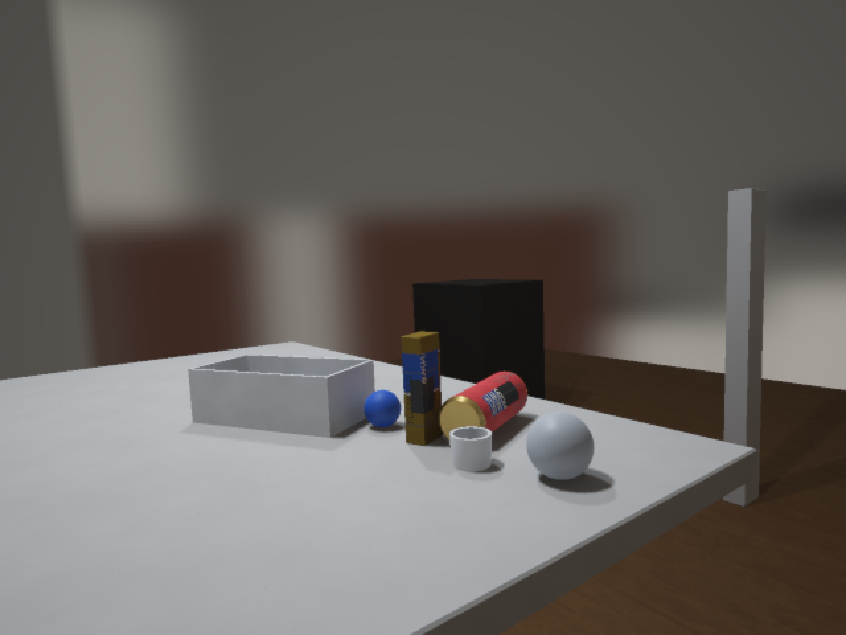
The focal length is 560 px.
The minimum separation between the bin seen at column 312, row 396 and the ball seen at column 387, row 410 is 1.6 cm.
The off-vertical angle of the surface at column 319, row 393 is 0 deg.
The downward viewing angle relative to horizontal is 6 deg.
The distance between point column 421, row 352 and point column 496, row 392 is 9.9 cm.
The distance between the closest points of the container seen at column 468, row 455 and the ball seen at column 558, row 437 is 3.5 cm.
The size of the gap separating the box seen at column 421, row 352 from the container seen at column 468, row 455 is 5.0 cm.
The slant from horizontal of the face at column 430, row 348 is 90 deg.
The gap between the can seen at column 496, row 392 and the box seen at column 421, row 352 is 0.9 cm.
